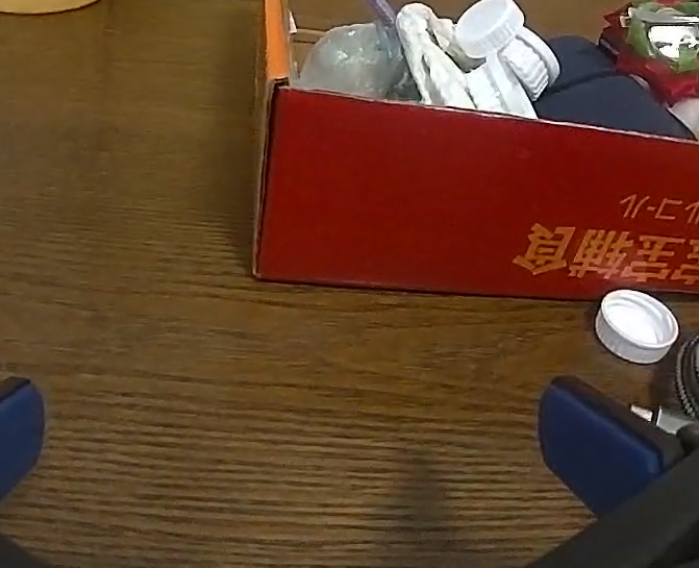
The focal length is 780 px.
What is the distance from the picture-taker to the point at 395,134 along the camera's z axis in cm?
22.7

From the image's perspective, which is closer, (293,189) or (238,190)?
(293,189)

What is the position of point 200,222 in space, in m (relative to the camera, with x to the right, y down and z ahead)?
(-0.055, -0.023, 0.285)

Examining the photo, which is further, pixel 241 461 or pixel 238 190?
pixel 238 190

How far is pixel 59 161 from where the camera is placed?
0.993ft

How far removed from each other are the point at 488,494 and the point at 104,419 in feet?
0.353

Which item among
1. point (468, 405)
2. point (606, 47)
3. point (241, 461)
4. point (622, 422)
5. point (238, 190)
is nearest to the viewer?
point (622, 422)

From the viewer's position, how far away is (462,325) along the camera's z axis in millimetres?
262

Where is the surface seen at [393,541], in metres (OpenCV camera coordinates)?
(0.012, 0.067, 0.193)

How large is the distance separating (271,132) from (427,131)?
0.046 m

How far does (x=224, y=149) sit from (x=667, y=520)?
0.279 metres

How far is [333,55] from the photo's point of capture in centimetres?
32.0

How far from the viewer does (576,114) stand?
0.321 meters

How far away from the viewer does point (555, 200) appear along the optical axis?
0.812 feet

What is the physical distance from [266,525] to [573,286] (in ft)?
0.474

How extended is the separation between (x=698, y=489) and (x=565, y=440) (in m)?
0.050

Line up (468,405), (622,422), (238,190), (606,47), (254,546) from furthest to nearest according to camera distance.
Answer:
(606,47), (238,190), (468,405), (254,546), (622,422)

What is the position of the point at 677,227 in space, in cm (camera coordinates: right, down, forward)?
(11.7, -1.8, 26.1)

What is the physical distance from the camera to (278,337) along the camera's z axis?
24.5 centimetres

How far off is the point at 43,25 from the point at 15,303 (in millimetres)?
244

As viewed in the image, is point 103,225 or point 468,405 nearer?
point 468,405

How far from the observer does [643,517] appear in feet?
0.260

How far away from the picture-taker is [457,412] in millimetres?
232
